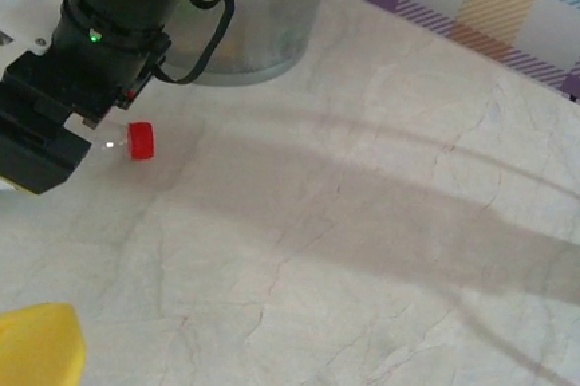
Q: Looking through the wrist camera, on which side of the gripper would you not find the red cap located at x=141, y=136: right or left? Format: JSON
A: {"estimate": "right"}
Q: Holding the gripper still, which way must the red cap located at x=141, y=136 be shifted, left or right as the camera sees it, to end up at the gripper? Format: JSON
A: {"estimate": "right"}
